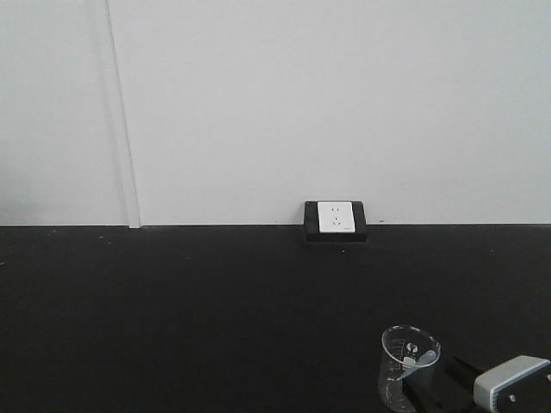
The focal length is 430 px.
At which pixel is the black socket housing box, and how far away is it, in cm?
(325, 221), 102.6 cm
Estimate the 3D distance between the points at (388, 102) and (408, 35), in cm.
14.9
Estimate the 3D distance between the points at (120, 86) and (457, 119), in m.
0.782
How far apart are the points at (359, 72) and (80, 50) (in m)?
0.618
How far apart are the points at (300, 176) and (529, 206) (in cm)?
60.6
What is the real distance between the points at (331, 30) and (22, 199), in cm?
85.7
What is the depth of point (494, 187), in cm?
106.8
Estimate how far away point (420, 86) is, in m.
0.966
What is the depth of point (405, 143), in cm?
101.9
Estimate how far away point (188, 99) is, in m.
0.965
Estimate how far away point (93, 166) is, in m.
1.045
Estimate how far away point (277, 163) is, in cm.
103.9
